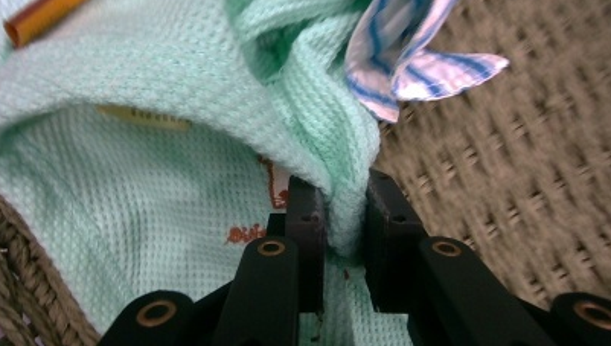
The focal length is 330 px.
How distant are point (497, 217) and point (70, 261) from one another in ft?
0.47

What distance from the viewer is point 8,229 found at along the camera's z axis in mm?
114

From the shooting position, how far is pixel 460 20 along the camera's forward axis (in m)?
0.12

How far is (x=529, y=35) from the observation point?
0.412 feet

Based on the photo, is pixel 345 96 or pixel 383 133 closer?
pixel 345 96

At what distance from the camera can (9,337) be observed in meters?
0.11

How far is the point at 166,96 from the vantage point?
84 millimetres

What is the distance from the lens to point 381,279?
0.255 ft

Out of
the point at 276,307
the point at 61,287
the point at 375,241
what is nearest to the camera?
the point at 276,307

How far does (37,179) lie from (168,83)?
0.05m

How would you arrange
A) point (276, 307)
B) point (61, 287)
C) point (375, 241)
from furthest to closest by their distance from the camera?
point (61, 287) → point (375, 241) → point (276, 307)

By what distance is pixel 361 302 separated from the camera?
0.10m

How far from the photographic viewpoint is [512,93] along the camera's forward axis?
0.12 metres

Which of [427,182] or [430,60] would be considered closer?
[430,60]

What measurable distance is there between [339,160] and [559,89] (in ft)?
0.32

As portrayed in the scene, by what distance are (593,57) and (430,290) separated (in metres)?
0.13

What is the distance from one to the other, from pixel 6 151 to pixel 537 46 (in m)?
0.18

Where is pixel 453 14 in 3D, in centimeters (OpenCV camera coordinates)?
(5.6, -6.0, 12.4)

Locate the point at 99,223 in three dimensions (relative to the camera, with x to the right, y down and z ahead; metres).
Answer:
(-0.059, 0.014, 0.095)

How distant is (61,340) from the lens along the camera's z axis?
0.12 m

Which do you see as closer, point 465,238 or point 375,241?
point 375,241

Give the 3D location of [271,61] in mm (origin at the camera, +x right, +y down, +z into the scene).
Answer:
(-10, -35, 104)
